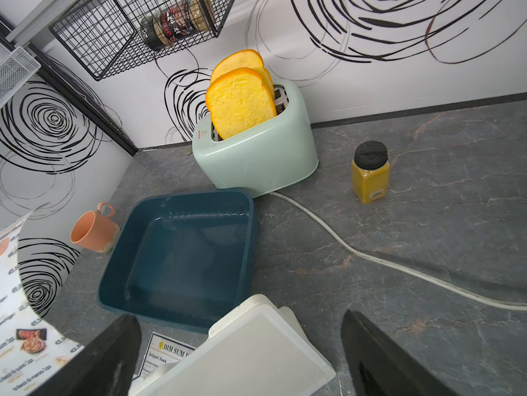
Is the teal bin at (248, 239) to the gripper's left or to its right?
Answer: Right.
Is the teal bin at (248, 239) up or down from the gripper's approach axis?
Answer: Down.
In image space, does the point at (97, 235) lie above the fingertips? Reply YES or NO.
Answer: YES.
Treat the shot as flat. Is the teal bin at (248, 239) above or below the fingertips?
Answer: Above.
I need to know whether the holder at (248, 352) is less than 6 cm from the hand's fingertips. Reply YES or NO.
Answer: NO.
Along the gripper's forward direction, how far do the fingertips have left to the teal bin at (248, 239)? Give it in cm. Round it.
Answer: ~25 cm.
